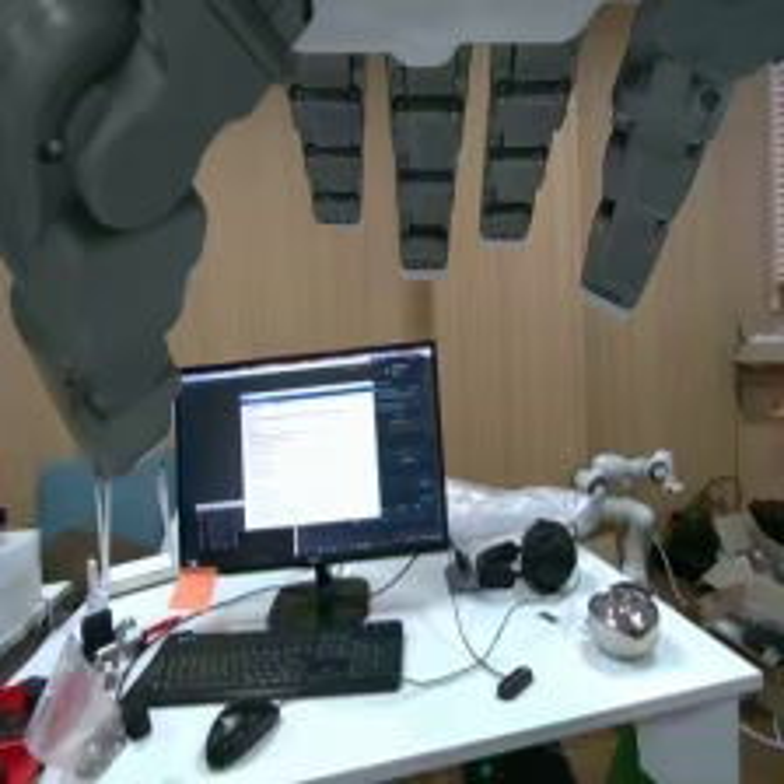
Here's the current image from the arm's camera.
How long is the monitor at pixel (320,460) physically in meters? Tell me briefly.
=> Maybe 0.530 m.
